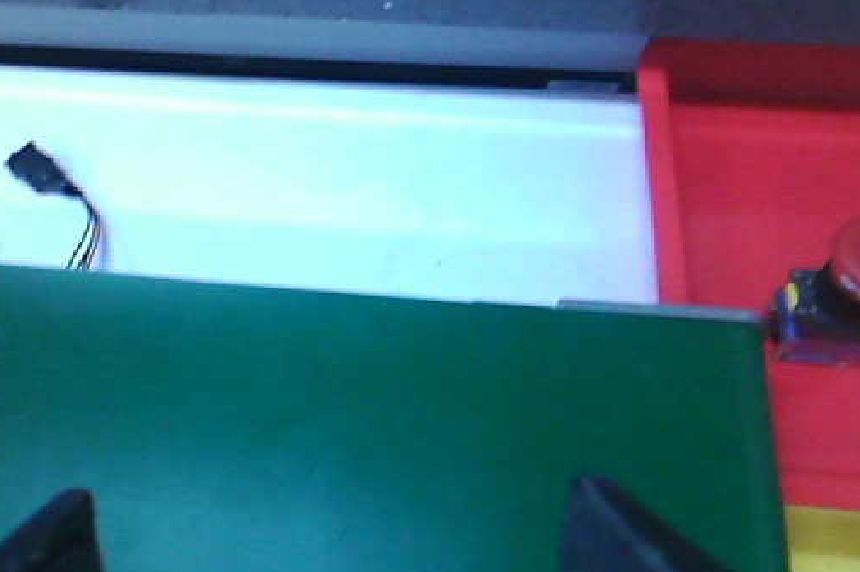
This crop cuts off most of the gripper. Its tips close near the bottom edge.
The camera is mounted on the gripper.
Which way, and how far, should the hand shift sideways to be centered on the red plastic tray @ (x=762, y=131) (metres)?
It's 0.220 m right.

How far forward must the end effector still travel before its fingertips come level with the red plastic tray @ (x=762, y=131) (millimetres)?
Roughly 349 mm ahead of the tips.

